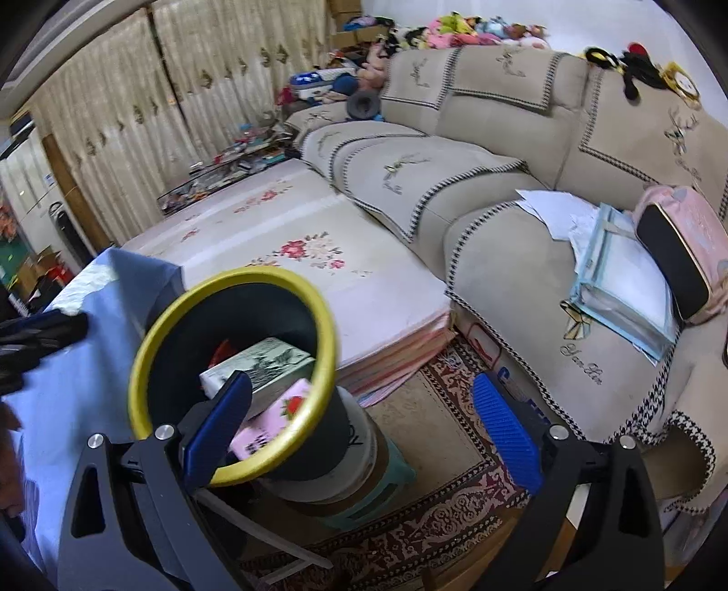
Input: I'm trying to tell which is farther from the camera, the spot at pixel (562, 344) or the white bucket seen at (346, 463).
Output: The spot at pixel (562, 344).
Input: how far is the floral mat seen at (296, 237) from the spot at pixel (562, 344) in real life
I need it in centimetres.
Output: 112.4cm.
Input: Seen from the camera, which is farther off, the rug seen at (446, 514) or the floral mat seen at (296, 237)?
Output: The floral mat.
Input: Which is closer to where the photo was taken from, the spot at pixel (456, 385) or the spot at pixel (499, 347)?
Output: The spot at pixel (499, 347).
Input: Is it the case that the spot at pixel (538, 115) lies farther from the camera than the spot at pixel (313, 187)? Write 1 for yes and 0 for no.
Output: 0
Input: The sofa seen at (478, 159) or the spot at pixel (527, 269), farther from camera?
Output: The sofa seen at (478, 159).
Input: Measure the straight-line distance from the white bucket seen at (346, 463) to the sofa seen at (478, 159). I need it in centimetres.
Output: 100.9cm.
